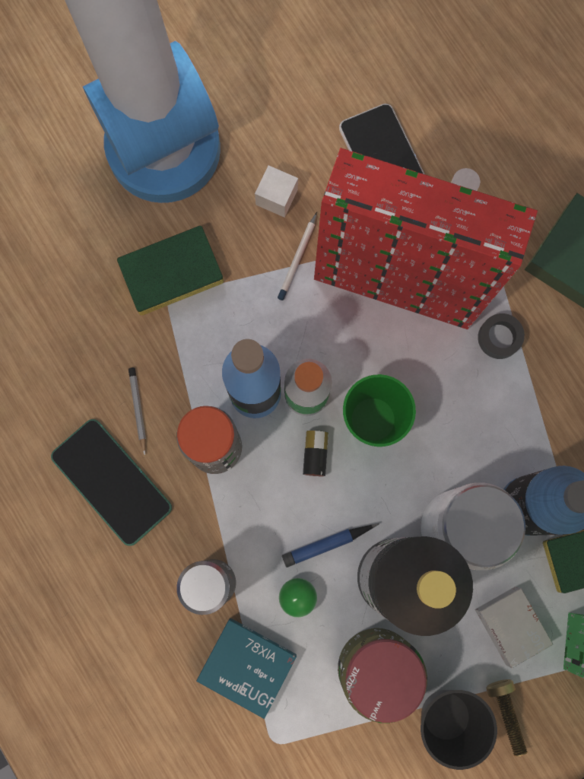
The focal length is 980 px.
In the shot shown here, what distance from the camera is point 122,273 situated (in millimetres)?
1137

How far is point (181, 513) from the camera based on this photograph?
1.118 meters

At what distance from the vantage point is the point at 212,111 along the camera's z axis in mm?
1047

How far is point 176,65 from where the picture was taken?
1027 millimetres

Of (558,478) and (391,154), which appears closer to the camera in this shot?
(558,478)

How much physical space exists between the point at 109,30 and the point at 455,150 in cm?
47.6

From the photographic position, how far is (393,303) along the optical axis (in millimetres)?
1149

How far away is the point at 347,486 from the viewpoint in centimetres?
112.3

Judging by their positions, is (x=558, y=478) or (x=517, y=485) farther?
(x=517, y=485)

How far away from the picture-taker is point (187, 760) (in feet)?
3.527

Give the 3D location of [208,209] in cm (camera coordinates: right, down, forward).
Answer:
(-10.0, -21.7, 117.5)

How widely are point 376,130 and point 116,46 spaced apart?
38.3 centimetres

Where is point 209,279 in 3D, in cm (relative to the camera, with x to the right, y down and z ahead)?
(-9.6, -12.8, 113.6)

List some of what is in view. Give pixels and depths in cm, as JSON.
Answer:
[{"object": "cup", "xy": [458, 729], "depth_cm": 107.7}]

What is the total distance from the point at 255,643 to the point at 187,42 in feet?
2.382

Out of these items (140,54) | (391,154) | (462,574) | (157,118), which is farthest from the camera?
(391,154)

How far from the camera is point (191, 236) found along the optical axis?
1.144m

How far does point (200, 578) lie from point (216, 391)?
0.249 metres
